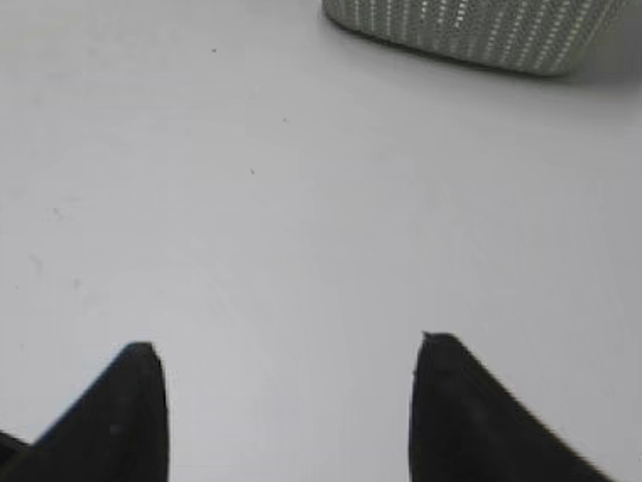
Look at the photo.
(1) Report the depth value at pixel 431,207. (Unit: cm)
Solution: 44.5 cm.
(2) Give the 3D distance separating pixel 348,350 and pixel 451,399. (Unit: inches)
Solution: About 11.4 in.
